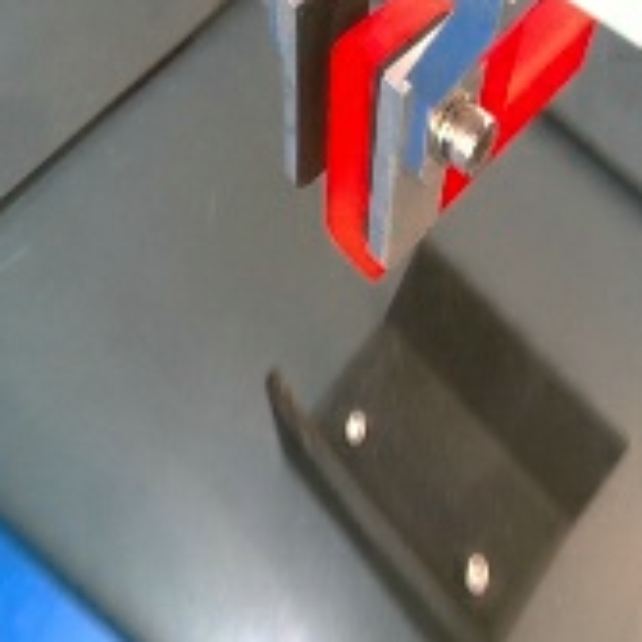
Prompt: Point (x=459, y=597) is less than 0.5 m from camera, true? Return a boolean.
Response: True

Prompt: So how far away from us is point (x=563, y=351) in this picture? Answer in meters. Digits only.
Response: 0.320

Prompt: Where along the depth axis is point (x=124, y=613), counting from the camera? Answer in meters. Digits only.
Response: 0.284

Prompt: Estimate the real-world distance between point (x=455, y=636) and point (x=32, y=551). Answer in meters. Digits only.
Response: 0.205

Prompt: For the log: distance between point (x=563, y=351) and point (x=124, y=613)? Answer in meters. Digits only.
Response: 0.242

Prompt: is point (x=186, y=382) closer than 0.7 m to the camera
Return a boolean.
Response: True

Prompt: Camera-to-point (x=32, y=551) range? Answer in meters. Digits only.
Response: 0.294

